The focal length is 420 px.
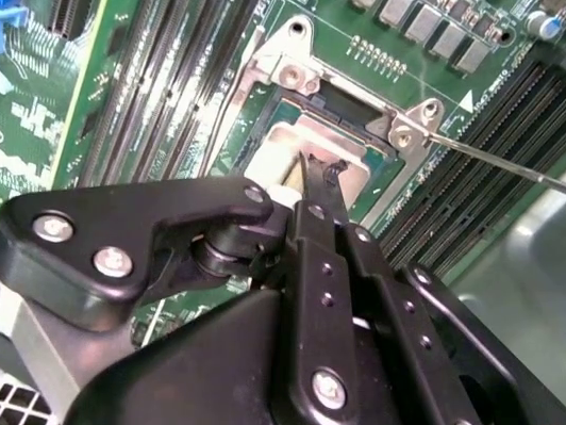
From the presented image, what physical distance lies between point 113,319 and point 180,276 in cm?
3.9

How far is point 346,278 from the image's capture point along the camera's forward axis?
3.66 inches

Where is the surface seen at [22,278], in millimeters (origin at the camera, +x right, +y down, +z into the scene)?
(-41, 10, 66)

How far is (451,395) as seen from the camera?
0.072 meters

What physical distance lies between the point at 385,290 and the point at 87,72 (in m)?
0.098

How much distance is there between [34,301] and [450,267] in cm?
17.0

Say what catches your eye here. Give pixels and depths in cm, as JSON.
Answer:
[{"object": "thin locking lever", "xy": [535, 176], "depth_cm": 11.0}]

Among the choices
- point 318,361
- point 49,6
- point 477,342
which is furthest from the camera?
point 49,6

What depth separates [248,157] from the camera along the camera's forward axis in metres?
0.159

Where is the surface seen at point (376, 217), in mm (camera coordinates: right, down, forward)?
(39, 2, 177)

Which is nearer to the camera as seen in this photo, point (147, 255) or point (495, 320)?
point (147, 255)

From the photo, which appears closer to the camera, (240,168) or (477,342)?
(477,342)

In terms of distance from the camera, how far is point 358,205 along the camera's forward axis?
0.571ft

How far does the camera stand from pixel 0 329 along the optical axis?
0.072 meters

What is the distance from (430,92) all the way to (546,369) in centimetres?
10.4

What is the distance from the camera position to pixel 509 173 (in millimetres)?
165

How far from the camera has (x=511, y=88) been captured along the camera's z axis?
144 millimetres

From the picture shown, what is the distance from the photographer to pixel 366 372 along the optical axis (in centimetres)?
8.0
